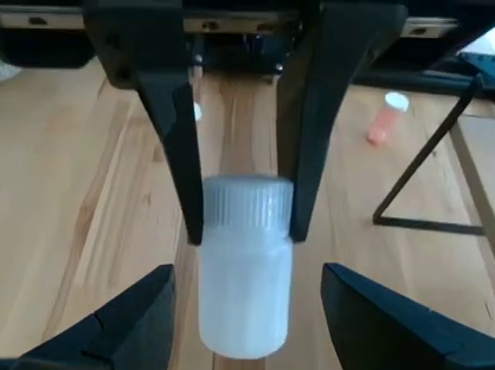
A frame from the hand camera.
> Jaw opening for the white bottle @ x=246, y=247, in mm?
The white bottle @ x=246, y=247: about 31 mm.
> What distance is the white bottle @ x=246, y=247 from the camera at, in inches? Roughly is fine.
It's 5 in away.
